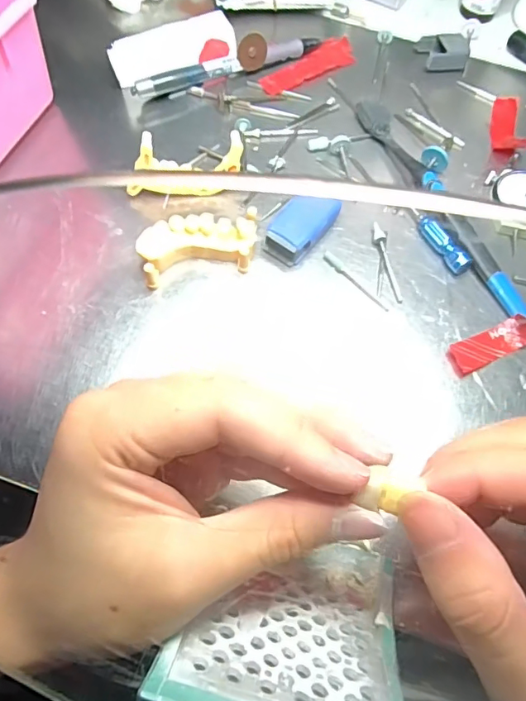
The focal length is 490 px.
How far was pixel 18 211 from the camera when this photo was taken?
0.271 m

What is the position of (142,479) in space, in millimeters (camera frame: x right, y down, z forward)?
(-35, 37, 143)

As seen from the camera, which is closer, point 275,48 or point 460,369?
point 460,369

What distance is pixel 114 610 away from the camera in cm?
13.8

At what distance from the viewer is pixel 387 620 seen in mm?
176

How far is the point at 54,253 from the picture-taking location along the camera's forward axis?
0.855ft

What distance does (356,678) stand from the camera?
15.2cm

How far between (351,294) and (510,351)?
3.33 inches

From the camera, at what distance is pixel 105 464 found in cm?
13.8

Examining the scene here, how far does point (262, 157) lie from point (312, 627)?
25.0 cm

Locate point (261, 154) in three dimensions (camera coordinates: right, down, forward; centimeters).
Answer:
(-0.1, -12.0, 30.2)

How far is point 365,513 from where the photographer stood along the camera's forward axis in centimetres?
14.4

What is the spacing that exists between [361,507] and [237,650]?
58mm

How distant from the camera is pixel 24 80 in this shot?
275 mm

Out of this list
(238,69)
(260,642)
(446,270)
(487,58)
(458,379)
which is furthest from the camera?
(487,58)

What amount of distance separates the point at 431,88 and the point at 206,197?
0.587ft

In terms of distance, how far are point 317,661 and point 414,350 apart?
0.146 m

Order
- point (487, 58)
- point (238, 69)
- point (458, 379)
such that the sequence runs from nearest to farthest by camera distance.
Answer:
point (458, 379)
point (238, 69)
point (487, 58)

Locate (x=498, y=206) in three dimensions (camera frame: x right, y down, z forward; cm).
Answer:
(13.7, -8.4, 28.7)

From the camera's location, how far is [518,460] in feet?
0.459

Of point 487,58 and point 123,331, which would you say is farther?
point 487,58

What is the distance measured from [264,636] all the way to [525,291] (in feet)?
0.710

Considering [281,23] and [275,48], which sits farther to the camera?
[281,23]
